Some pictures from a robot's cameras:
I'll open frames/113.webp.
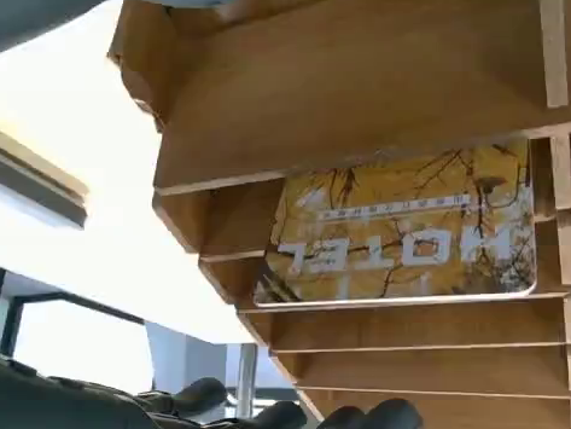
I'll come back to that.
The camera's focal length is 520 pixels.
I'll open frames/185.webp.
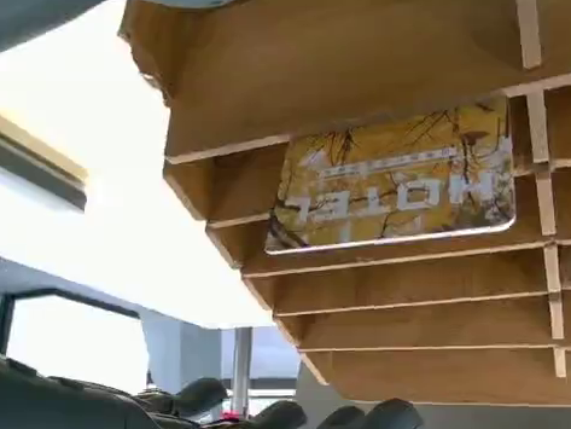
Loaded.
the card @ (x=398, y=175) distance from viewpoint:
4.4 inches
